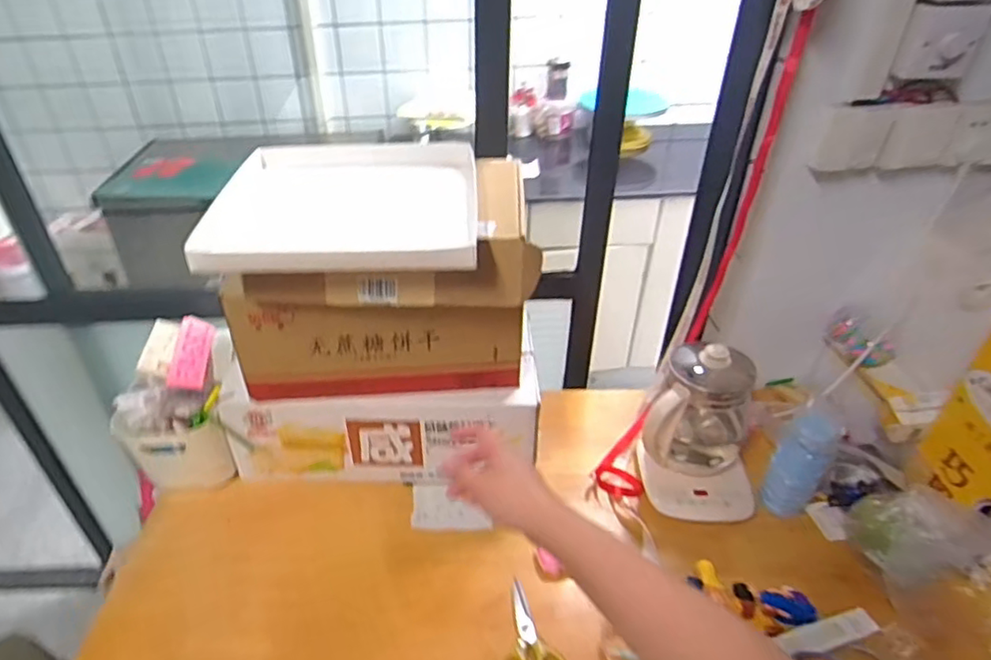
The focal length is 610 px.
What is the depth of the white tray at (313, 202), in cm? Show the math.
Opposite edges: (185, 241), (478, 235)
Real span ≈ 39.3 cm
Span in the image = √((478 − 185)² + (241 − 235)²) = 293 px
Depth = focal length × real span / span in the image = 610 × 39.3 / 293 = 81.8 cm
